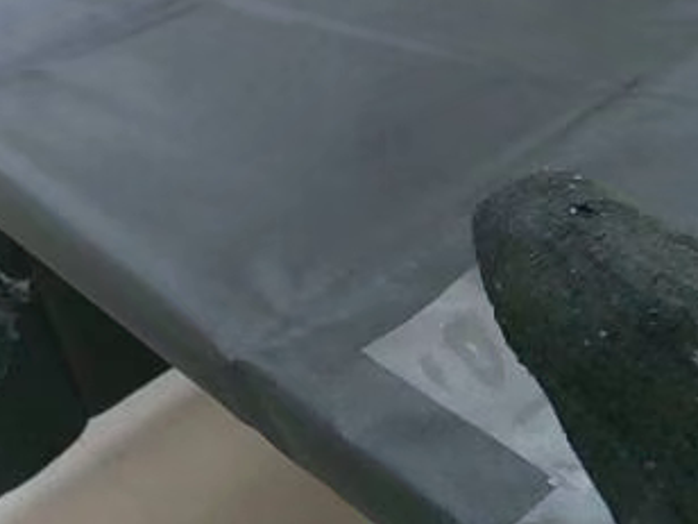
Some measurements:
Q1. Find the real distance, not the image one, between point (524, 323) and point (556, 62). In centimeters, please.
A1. 21.0

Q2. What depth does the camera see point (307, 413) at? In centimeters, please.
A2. 18.7

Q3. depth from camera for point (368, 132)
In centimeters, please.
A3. 26.8

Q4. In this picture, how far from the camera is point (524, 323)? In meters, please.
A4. 0.097

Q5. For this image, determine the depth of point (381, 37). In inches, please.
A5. 12.8

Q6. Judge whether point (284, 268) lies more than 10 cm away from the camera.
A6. yes

